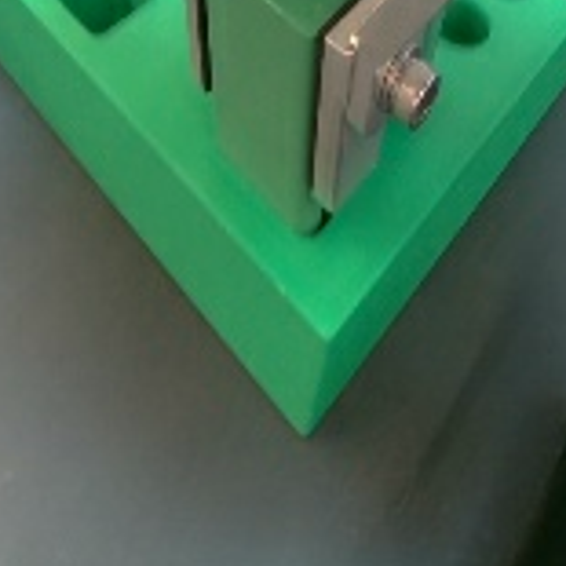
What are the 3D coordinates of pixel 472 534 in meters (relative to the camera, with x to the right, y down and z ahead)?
(0.056, 0.056, 0.175)

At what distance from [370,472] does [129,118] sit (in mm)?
109

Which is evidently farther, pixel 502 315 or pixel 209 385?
pixel 502 315

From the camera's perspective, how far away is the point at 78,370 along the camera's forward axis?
0.184 metres

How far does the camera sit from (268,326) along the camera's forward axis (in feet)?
0.537

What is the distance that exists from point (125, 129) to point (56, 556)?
96 mm

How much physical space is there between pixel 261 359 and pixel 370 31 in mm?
93

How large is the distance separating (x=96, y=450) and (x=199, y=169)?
0.073m

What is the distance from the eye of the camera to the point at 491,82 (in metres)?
0.184

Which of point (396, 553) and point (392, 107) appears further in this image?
point (396, 553)

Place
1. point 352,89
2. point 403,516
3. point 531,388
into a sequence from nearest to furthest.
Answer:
point 352,89 → point 403,516 → point 531,388

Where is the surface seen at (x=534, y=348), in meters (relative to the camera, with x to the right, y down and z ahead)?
(0.087, 0.017, 0.204)

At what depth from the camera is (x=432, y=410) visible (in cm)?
19.0

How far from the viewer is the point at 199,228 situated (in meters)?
0.166

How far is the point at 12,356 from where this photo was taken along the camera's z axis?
184 mm

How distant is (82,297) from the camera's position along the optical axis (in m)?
0.195

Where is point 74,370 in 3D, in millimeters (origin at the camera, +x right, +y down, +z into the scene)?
(-68, 22, 184)

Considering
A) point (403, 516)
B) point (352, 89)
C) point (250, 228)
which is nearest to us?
point (352, 89)

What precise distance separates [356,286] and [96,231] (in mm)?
106

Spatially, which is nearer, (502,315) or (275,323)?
(275,323)

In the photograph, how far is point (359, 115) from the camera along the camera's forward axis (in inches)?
4.41

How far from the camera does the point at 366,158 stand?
134 millimetres

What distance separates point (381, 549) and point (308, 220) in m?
0.077
